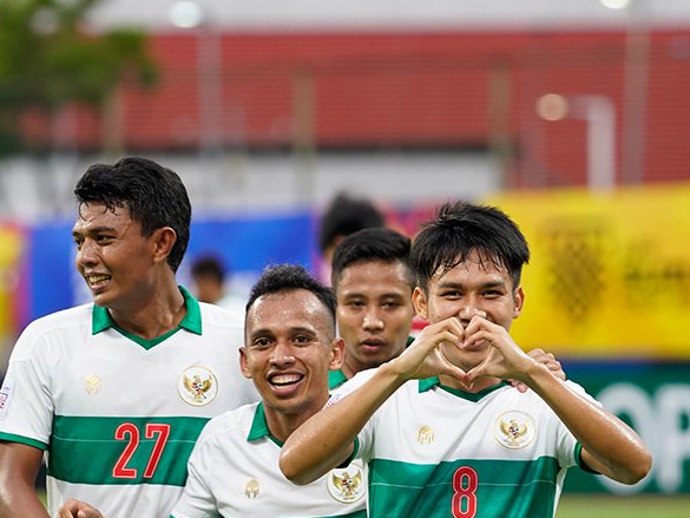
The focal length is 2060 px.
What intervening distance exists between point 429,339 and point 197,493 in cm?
107

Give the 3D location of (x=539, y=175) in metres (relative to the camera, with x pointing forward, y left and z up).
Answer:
(41.85, -3.94, 1.69)

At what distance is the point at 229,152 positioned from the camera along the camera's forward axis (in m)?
38.2

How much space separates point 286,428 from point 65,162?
23716 mm

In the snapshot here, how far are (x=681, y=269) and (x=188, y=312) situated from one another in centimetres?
1386

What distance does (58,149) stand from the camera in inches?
1142

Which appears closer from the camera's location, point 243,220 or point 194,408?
point 194,408

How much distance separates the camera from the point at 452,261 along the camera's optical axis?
17.1 ft

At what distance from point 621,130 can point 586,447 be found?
4313cm

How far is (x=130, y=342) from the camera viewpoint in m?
6.06

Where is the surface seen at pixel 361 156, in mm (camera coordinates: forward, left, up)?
(42423, -339, 2107)

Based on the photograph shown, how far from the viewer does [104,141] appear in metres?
29.2

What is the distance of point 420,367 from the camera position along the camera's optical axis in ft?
16.3

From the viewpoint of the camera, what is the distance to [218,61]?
177 ft

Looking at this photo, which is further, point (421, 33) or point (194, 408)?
point (421, 33)

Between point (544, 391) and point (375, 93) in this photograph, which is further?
point (375, 93)

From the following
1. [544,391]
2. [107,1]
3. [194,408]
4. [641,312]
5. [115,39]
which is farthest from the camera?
[107,1]

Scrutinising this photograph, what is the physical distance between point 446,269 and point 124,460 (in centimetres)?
129

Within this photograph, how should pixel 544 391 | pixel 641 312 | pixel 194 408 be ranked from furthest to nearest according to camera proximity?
pixel 641 312 > pixel 194 408 > pixel 544 391

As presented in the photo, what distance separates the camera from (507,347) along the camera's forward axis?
4.92m

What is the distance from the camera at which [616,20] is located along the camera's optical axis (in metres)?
53.8

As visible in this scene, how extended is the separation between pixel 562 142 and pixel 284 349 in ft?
139

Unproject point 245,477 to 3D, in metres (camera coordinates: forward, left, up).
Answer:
(5.65, 0.27, -0.60)
